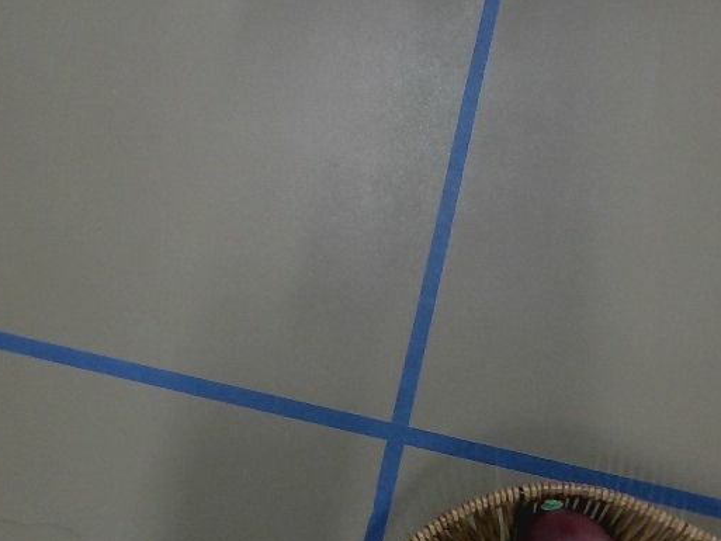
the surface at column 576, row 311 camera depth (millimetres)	386
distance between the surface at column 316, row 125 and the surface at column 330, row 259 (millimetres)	89
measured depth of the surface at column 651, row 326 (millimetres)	384
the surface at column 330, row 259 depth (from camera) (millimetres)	394
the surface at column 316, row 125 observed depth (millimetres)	415
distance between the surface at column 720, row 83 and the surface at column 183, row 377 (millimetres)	388
